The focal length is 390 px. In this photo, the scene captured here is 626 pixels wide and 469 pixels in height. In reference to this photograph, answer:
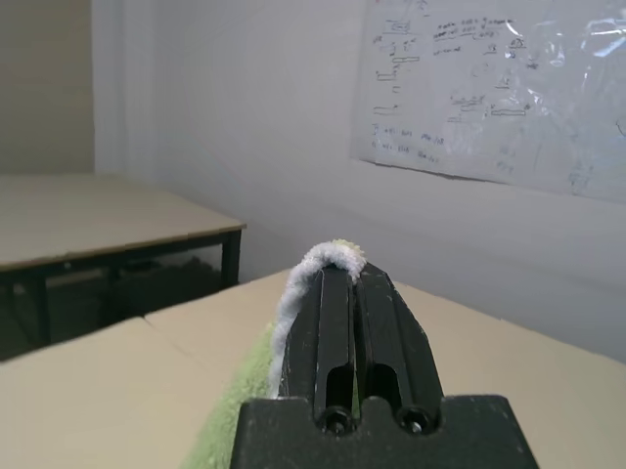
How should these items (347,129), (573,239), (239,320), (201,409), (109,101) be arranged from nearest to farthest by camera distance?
(201,409) < (239,320) < (573,239) < (347,129) < (109,101)

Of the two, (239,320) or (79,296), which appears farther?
(79,296)

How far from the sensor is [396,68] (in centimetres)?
126.6

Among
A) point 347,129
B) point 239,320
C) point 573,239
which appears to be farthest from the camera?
point 347,129

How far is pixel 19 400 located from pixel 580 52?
1351 mm

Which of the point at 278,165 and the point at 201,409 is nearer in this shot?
the point at 201,409

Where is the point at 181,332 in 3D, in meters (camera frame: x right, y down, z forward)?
(-0.220, 0.170, 0.677)

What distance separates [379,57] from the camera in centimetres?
129.5

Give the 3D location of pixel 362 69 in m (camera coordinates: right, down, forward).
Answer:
(0.197, -0.585, 1.340)

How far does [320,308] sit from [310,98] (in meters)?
1.501

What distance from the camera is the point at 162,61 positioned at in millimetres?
2007

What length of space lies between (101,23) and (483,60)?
1.734 meters

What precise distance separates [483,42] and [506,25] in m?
0.066

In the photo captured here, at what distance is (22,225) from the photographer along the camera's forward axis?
1098 millimetres

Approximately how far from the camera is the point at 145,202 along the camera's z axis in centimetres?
151.1

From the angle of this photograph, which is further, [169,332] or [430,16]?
[430,16]

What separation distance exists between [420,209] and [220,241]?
0.694m

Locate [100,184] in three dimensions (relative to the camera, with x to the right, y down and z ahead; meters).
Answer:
(-0.920, -0.233, 1.707)

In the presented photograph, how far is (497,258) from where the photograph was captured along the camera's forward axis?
1160 mm

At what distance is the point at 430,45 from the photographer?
118.7 centimetres

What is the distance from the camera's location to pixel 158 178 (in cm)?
223.0

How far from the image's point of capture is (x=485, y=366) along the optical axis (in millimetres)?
677

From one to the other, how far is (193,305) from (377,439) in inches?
29.93
